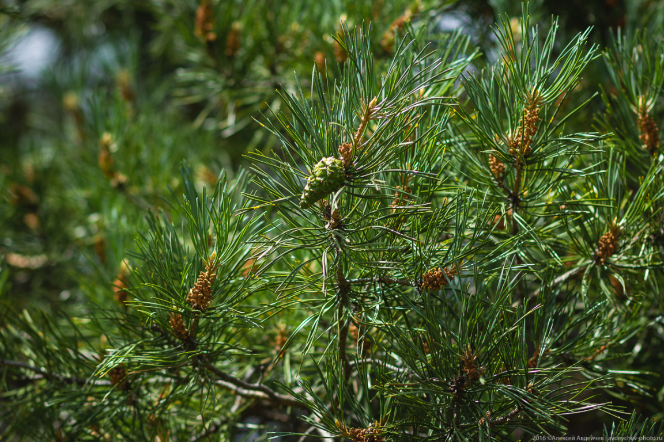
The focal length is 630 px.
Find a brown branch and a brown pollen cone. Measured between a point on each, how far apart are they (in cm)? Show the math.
Brown branch: at (251, 388), depth ≈ 47.0 cm
Brown pollen cone: at (525, 132), depth ≈ 41.7 cm
Difference across the image ≈ 26.4 cm
Depth difference = 47.0 - 41.7 = 5.3 cm
Total distance = √(difference across the image² + depth difference²) = √(26.4² + 5.3²) = 26.9 cm
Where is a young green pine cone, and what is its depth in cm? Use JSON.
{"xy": [323, 181], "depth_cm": 36.6}
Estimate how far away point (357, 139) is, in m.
0.387
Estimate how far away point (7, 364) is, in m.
0.527
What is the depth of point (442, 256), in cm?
41.2
